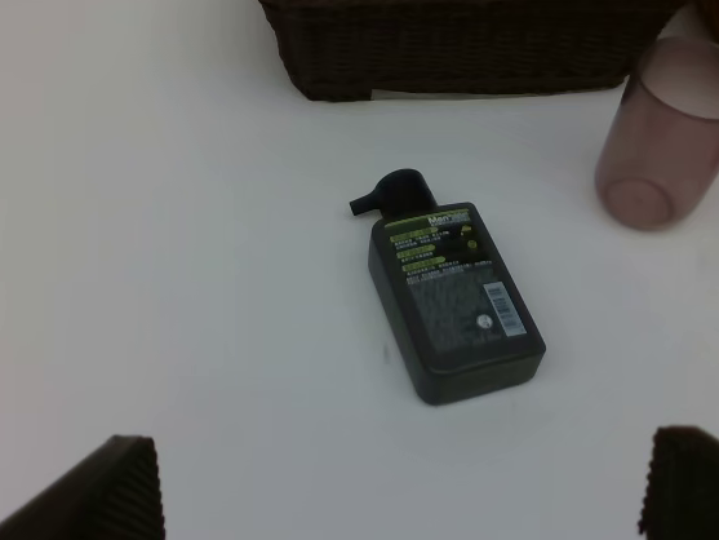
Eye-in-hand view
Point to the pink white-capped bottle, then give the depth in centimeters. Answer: I can't answer that: there isn't a pink white-capped bottle in the photo.
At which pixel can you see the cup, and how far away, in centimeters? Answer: [675, 131], 40.5 centimeters
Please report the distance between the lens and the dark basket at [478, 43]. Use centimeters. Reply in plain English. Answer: Along the camera's viewing axis, the dark basket at [478, 43] is 49.3 centimeters out.
